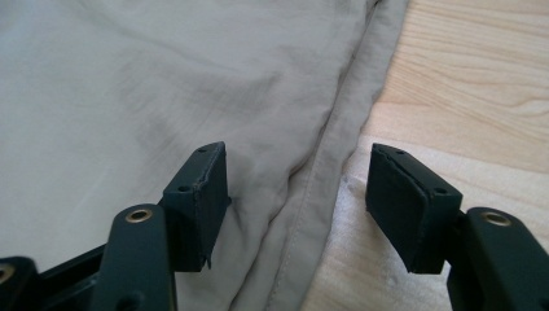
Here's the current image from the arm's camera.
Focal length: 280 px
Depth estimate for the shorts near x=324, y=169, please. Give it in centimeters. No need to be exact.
Roughly 10 centimeters from the viewpoint.

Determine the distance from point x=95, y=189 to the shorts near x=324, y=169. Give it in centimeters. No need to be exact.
About 9 centimeters.

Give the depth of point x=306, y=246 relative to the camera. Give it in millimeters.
Its depth is about 91 millimeters.

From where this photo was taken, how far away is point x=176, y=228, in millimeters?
Roughly 72 millimeters from the viewpoint.

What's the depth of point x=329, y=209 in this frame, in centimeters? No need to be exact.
Depth: 10 centimeters.

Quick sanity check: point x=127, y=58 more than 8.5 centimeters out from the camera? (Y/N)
Y

